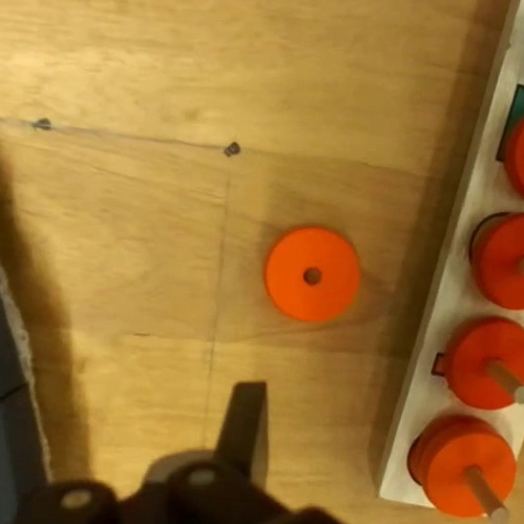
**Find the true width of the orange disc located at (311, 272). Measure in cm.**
3.7

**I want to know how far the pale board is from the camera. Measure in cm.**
27.7

